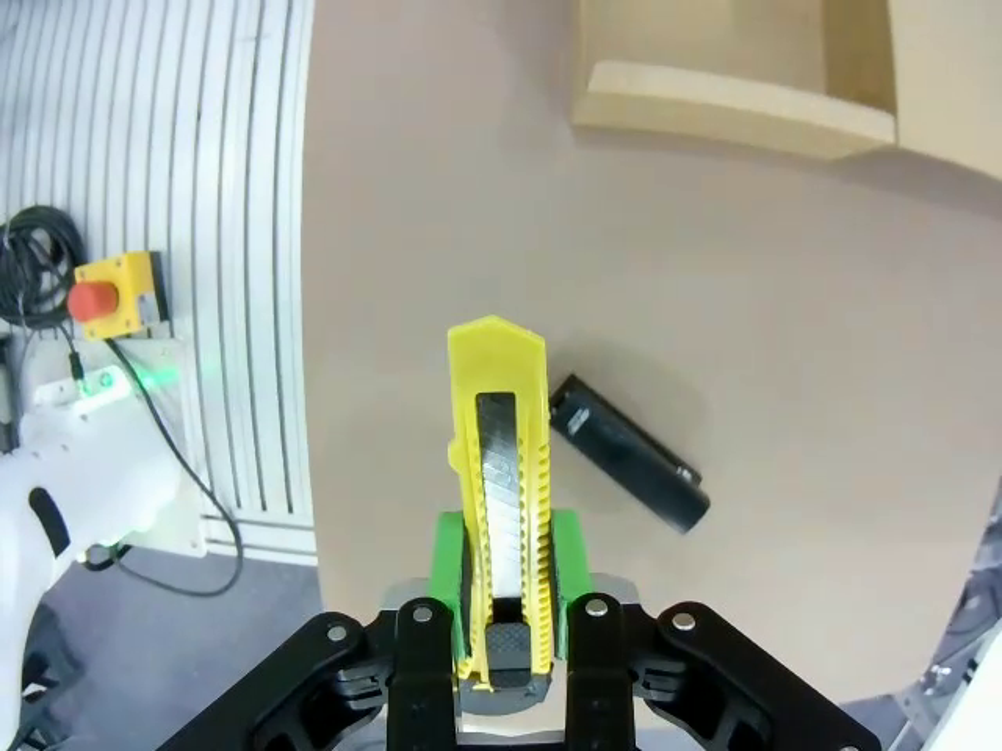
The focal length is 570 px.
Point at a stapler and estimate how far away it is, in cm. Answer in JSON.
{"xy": [627, 456], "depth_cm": 33.3}
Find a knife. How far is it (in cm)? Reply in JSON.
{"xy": [498, 468], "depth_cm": 12.7}
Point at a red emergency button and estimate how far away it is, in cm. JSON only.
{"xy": [97, 298], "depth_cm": 40.5}
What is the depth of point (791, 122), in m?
0.251
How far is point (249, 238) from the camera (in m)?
0.482
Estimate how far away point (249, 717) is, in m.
0.077
